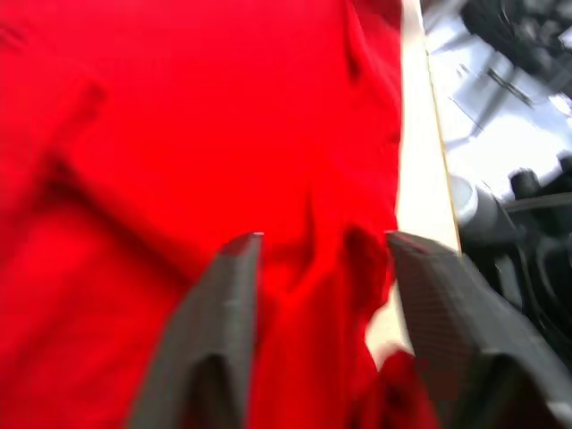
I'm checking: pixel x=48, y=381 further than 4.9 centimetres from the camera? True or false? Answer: true
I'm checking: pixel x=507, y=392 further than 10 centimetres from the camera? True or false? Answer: false
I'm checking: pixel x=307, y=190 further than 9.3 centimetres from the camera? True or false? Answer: true
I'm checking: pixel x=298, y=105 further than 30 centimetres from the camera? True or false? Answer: false
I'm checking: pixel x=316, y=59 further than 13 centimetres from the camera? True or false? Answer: true
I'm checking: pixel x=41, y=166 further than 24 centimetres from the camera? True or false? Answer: false
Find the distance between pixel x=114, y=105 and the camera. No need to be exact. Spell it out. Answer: fifteen centimetres
